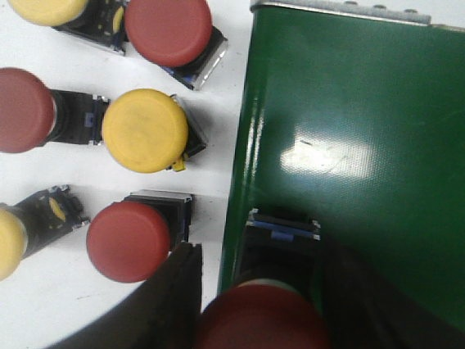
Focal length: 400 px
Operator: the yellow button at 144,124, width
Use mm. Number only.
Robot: 38
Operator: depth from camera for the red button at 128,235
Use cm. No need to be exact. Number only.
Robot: 19
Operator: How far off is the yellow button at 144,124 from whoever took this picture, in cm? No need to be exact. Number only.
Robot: 18
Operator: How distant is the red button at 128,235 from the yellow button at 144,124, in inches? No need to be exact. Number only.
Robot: 2
